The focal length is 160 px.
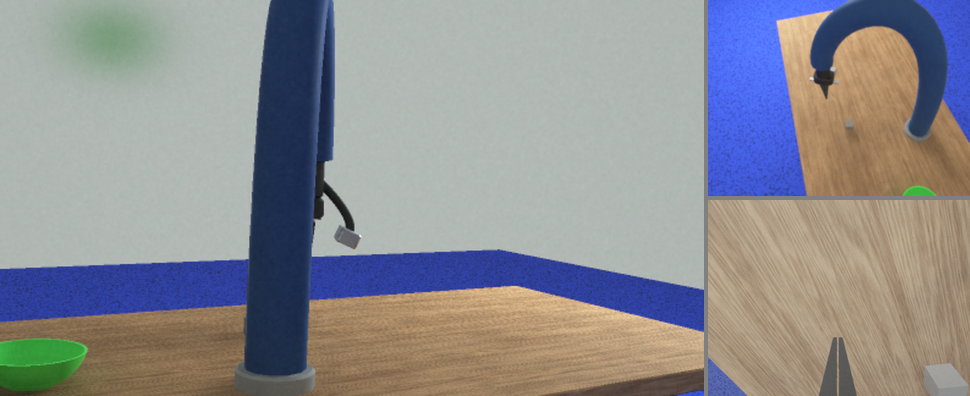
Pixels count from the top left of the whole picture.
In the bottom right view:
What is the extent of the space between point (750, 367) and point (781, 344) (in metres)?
0.04

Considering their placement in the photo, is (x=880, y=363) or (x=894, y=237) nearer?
(x=894, y=237)

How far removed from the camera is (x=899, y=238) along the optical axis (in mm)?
110

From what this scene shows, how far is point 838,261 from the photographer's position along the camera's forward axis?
117 millimetres

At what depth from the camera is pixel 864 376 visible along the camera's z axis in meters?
0.16

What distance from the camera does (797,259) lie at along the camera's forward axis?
0.381ft

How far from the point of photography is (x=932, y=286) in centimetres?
12.4

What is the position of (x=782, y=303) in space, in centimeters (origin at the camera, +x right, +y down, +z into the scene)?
(-4.6, 0.4, 13.0)

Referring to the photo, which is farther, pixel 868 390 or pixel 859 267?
pixel 868 390

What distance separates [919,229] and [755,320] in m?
0.14

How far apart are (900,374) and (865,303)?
0.09m

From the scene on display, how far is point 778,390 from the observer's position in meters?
0.17

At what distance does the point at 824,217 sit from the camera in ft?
0.35

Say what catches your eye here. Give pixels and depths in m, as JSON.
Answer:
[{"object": "block", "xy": [944, 380], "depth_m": 0.140}]

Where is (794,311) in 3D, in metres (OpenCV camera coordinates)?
(-0.037, 0.012, 0.133)

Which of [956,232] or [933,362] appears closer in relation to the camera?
[956,232]

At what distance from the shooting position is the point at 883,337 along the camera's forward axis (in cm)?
14.3

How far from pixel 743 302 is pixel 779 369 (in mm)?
76
